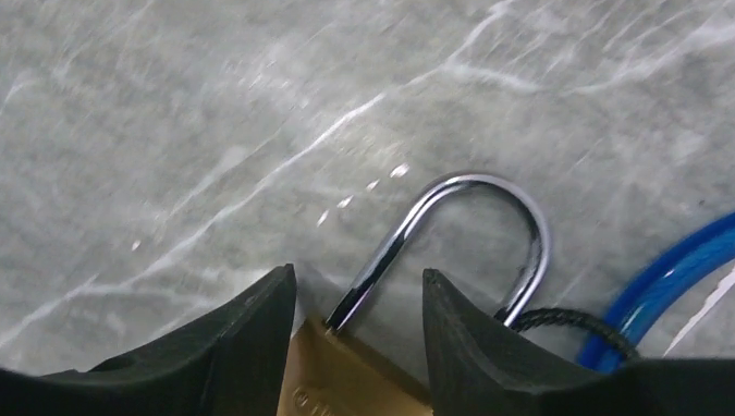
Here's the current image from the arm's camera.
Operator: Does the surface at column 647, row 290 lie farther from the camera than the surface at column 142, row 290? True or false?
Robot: False
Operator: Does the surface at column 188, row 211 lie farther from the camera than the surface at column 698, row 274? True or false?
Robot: True
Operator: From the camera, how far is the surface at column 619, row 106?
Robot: About 144 millimeters
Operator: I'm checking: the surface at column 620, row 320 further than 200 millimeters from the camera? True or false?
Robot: False
